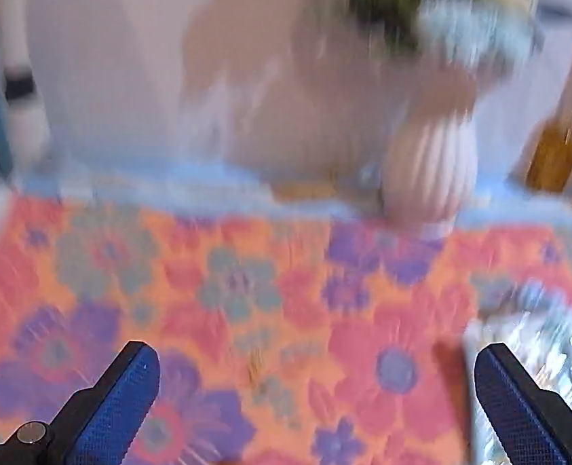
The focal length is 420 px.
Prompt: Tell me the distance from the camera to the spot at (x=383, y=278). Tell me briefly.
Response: 33.6 cm.

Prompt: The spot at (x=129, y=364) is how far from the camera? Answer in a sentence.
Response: I'd estimate 9.8 cm.

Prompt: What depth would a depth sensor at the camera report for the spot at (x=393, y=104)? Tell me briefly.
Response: Depth: 42.6 cm.

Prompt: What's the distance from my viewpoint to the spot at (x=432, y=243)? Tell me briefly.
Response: Roughly 37.2 cm from the viewpoint.

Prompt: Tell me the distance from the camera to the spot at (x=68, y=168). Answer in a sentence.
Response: Its depth is about 38.9 cm.

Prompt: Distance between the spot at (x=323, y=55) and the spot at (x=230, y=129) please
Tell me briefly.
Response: Around 12.7 cm, point to point.

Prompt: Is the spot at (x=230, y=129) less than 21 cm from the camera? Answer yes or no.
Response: no

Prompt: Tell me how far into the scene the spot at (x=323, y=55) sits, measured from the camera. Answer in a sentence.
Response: Its depth is about 39.1 cm.

